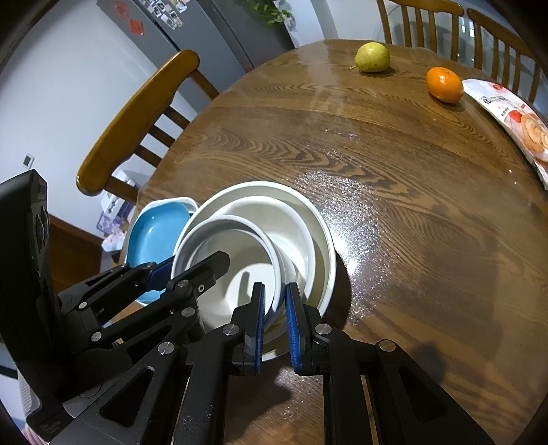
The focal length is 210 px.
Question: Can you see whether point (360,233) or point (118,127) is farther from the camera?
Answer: Point (118,127).

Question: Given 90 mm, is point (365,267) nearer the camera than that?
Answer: No.

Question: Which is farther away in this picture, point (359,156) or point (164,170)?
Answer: Point (164,170).

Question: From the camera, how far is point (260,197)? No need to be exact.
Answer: Roughly 164 mm.

